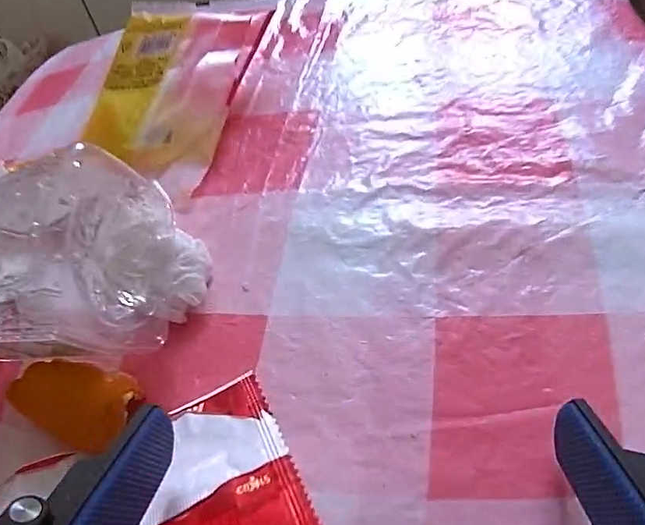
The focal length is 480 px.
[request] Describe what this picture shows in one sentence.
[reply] A gripper's two blue-padded fingers reach over a shiny red-and-white checked table covering, with a clear plastic item, an orange peel-like piece and some packaging on the left.
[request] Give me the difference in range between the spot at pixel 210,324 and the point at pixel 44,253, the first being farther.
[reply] About 1.4 inches
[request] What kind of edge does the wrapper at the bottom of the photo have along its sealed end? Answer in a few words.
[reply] A zigzag, serrated edge
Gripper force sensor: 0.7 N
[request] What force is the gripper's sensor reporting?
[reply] The gripper's force sensor is reporting 0.7 N.
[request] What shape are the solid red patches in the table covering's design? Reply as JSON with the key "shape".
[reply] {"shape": "rectangular"}
